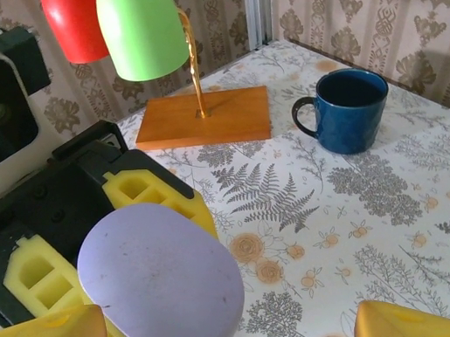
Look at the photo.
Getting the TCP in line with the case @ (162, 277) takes 2.0 cm to the left and 0.4 cm up.
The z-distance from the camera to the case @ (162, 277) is 10.4 cm.
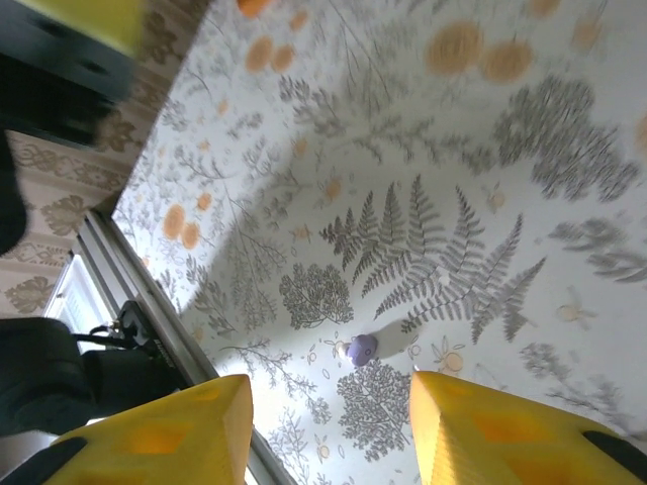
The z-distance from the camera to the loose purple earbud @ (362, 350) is 25.5 cm.
